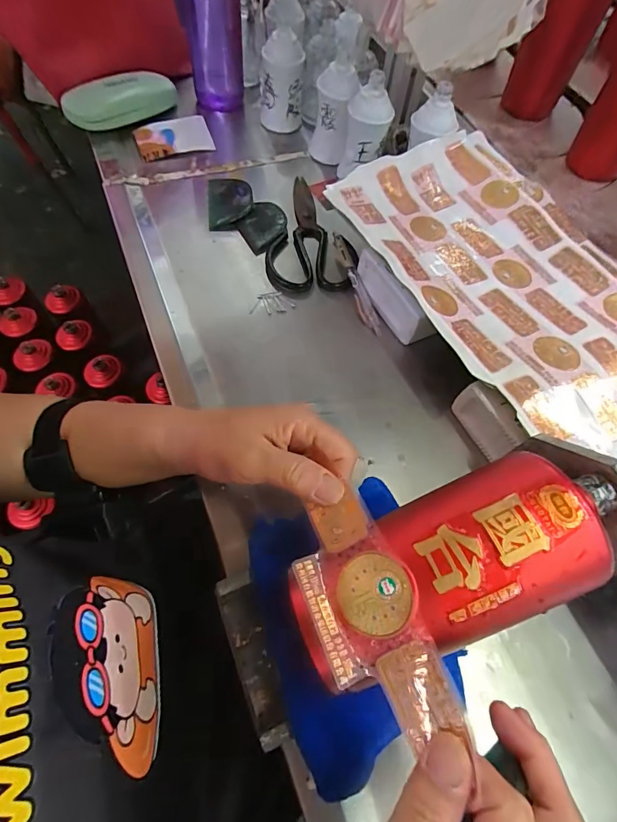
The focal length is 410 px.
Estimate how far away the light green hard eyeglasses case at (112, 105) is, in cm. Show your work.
Opposite edges: (64, 116), (174, 86)
Real size ≈ 15.1 cm
Apparent size = √((174 − 64)² + (116 − 86)²) = 114 px
Distance from the camera = focal length × real size ÷ apparent size = 410 × 15.1 ÷ 114 = 54.3 cm
